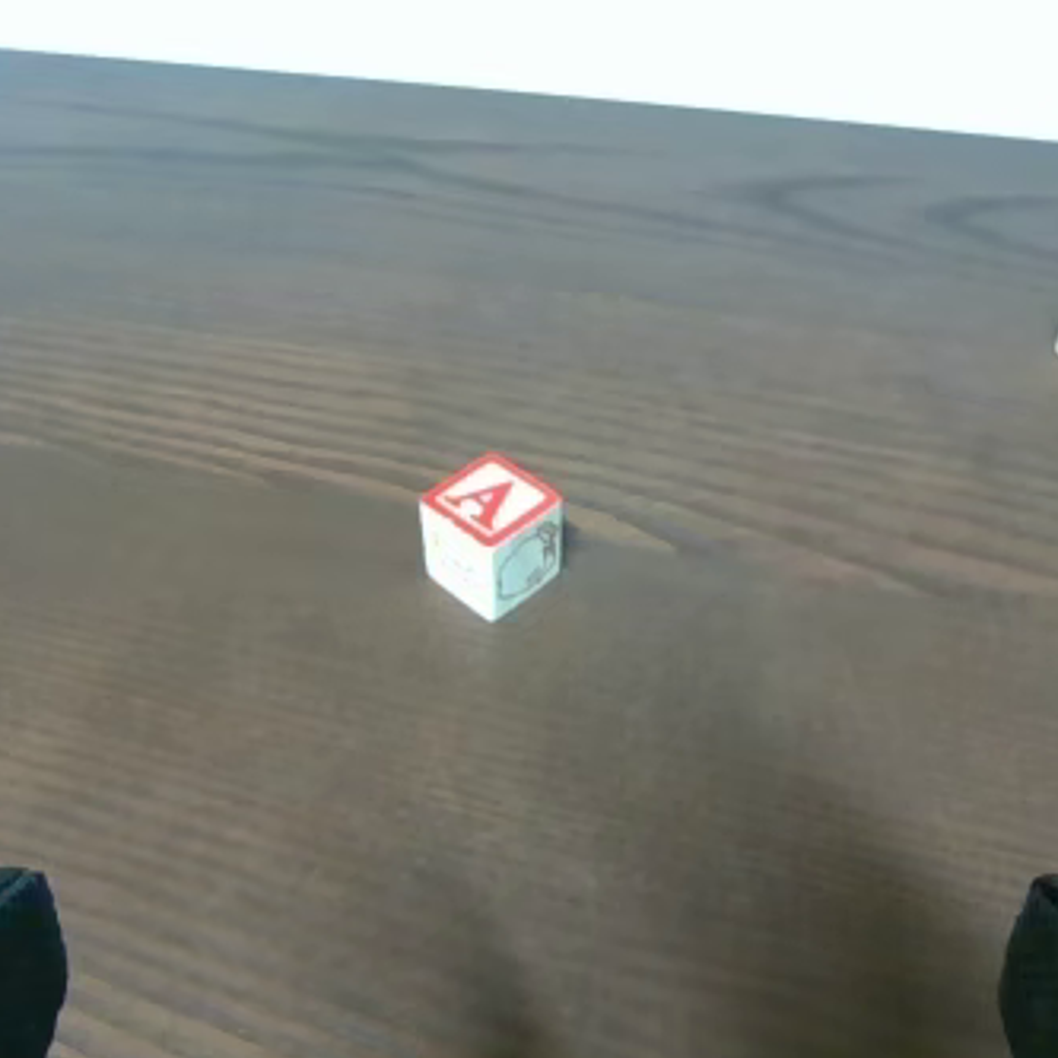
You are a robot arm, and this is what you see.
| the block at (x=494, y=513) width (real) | 2 inches |
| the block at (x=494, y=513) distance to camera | 11 inches |
